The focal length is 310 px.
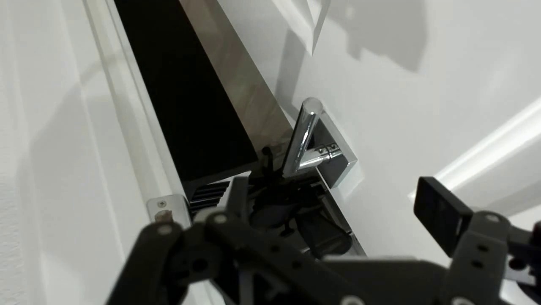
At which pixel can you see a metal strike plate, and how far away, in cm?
[162,209], 32.0 cm

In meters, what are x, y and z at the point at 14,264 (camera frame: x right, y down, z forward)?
(-0.296, 0.127, 0.355)

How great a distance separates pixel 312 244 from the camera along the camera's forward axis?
3.041m

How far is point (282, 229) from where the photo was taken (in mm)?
3240

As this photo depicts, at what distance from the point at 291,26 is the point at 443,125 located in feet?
0.745

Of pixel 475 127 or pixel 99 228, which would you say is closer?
pixel 475 127

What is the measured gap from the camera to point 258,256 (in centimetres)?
8.8

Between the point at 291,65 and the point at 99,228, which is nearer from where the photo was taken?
the point at 99,228

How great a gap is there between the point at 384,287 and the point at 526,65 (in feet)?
0.568

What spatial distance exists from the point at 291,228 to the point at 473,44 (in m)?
3.165

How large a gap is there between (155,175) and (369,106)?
0.238m

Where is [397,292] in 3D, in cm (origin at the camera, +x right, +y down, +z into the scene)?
(3.3, 3.7, 8.3)

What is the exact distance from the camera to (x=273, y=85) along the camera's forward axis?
0.475 m

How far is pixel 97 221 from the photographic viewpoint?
0.293 m

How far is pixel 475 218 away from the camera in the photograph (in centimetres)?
11.5

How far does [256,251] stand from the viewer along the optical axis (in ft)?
0.294

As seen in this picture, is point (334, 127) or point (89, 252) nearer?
point (89, 252)

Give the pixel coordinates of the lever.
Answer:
[302,135]

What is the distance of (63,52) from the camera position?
39.3 centimetres
